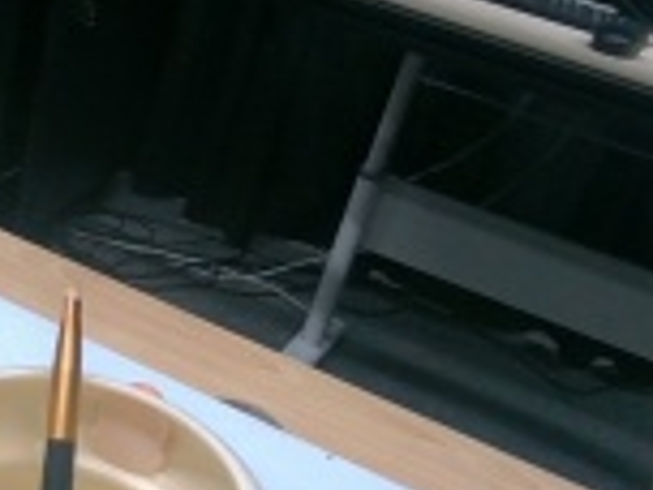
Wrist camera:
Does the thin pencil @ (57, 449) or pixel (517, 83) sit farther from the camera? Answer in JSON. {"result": "pixel (517, 83)"}
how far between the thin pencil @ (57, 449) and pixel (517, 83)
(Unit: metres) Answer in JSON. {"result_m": 0.95}
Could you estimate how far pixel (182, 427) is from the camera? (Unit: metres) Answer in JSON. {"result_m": 0.23}
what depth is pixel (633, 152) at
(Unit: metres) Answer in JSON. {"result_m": 1.90}
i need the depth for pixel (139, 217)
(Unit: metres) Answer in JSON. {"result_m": 2.17}
